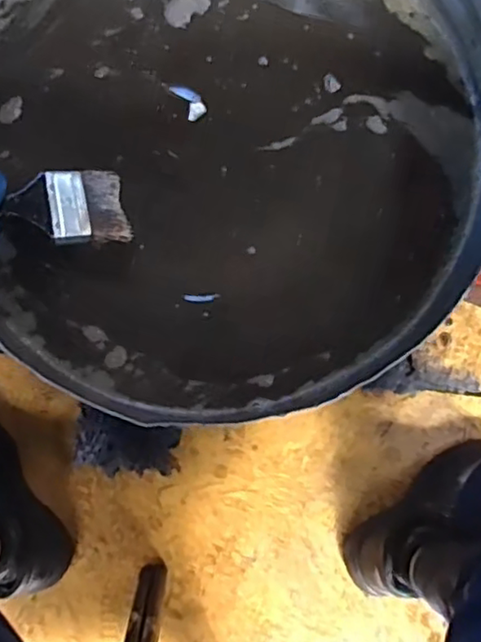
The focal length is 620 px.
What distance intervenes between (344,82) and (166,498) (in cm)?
58.3

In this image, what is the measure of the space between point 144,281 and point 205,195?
106mm

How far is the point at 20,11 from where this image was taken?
62.3cm

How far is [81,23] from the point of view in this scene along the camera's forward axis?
62.2 centimetres

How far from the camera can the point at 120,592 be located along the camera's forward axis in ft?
2.85

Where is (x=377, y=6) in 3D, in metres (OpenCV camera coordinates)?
(0.155, -0.353, 0.655)

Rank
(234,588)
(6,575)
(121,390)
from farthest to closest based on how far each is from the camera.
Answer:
(234,588), (6,575), (121,390)

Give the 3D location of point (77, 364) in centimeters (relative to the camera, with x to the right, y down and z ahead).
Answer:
(-15.1, 3.8, 58.3)

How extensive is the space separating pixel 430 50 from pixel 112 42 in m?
0.34

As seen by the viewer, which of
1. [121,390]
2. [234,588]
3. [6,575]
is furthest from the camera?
[234,588]

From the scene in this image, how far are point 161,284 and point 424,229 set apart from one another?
0.26 metres

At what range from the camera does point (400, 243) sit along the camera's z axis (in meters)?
0.61

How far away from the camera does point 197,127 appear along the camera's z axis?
2.021 feet

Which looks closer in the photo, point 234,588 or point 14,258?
point 14,258

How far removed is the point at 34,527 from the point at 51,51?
23.02 inches

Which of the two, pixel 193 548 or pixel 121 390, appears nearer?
pixel 121 390

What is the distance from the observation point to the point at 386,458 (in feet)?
2.93

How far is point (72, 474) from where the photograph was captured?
2.881ft

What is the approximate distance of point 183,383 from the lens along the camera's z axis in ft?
1.92

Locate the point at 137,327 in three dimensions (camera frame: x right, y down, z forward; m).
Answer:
(-0.097, 0.004, 0.585)

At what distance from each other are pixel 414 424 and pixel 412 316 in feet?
1.12

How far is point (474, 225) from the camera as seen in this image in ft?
1.99

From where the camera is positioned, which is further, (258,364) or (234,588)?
(234,588)
